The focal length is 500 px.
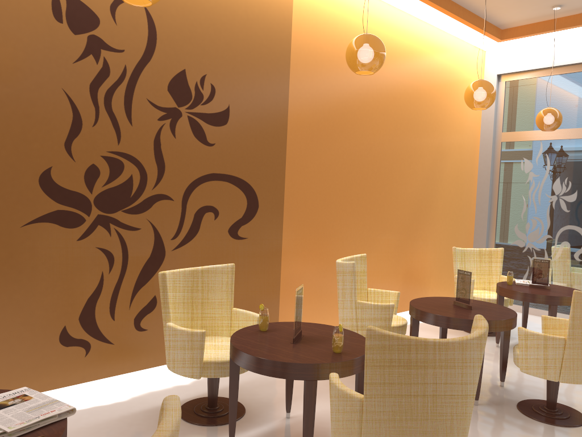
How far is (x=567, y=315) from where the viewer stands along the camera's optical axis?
6.91m

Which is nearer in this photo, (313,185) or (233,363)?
(233,363)

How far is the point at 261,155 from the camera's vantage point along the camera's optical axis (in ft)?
15.7

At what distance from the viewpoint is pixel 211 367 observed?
3.32 m

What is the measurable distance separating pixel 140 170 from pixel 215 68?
115 centimetres

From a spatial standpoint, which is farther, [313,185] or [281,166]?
[313,185]

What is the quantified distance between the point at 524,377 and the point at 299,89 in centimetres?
347

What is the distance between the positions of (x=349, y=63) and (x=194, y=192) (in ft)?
5.48

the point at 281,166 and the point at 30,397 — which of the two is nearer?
the point at 30,397

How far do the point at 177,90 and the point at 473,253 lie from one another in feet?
14.2

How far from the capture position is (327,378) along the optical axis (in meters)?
2.74

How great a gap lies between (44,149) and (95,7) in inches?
43.5

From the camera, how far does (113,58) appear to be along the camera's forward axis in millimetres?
3759

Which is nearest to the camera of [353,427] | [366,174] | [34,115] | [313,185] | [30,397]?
[30,397]

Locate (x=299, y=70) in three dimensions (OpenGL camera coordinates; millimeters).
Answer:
(89, 1482, -5064)

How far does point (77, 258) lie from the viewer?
3.68 meters

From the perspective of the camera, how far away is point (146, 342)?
13.5 ft

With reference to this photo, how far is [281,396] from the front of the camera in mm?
3933

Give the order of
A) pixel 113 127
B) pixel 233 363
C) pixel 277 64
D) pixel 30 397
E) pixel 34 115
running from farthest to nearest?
pixel 277 64
pixel 113 127
pixel 34 115
pixel 233 363
pixel 30 397

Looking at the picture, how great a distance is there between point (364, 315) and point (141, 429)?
2.02 meters

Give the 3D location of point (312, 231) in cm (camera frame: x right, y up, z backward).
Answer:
(23, -14, -535)

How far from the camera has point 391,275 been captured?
639 centimetres

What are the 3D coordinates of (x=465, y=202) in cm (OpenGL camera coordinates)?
(262, 23, -756)
